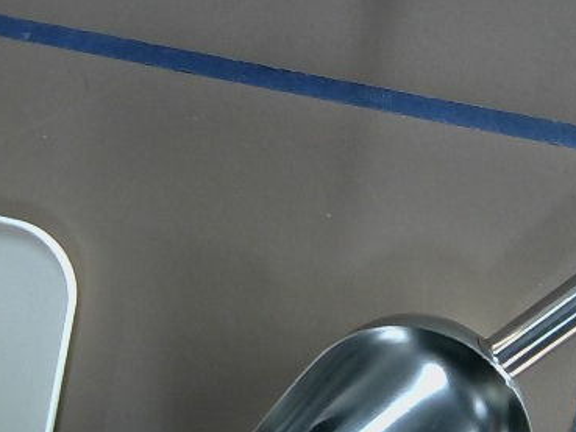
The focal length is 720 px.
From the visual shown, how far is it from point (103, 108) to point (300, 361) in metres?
0.150

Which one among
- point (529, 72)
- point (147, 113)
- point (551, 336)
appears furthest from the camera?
point (147, 113)

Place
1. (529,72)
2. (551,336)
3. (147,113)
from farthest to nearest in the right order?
1. (147,113)
2. (529,72)
3. (551,336)

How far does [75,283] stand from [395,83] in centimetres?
17.6

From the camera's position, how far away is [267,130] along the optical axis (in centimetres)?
33.2

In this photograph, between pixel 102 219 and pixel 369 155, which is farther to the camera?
pixel 102 219

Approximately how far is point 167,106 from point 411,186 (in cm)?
11.8

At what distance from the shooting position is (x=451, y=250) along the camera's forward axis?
325mm

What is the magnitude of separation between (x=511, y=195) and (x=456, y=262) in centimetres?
3.9

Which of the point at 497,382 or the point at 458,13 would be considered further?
the point at 458,13

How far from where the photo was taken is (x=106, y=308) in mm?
351

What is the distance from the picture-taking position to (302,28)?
32.6 cm

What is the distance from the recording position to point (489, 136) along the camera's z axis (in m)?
0.317

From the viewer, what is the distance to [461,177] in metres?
0.320

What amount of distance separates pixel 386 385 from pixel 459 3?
0.169 m

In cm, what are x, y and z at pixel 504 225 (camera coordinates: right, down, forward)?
(9.8, 0.4, 32.0)

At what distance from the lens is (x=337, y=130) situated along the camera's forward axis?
327 millimetres

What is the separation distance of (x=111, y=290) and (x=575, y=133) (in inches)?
8.89

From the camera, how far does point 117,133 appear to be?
343mm

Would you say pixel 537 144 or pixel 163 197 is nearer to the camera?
pixel 537 144

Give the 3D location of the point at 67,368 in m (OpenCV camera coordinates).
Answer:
(-0.106, 0.074, 0.356)

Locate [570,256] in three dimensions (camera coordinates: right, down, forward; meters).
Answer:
(0.126, 0.018, 0.316)

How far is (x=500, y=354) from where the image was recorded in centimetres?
28.1
